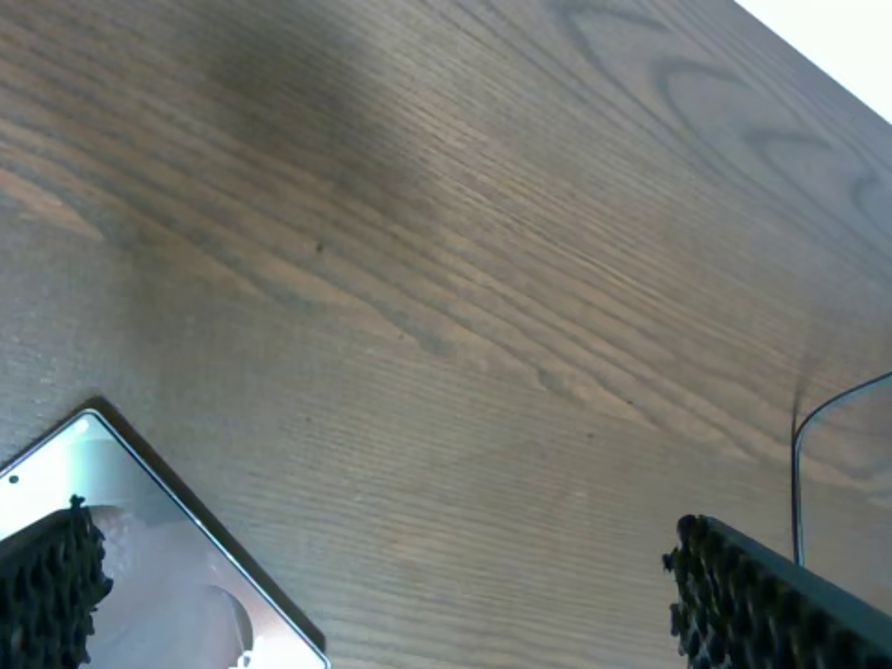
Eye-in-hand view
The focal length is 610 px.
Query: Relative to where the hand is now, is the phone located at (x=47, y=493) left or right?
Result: Left
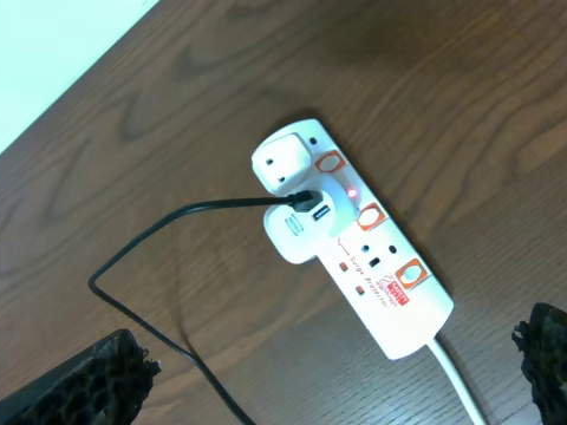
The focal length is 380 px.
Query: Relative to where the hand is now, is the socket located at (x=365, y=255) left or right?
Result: Right
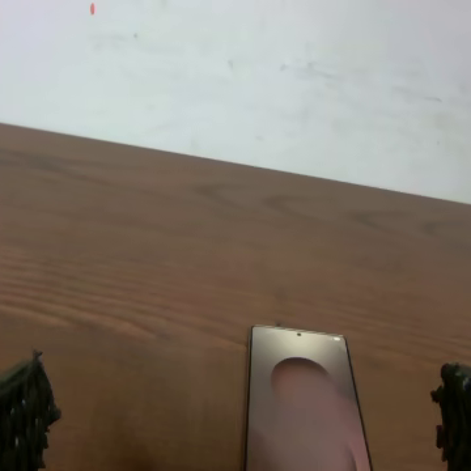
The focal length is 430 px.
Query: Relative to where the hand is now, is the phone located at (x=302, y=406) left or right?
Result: Right
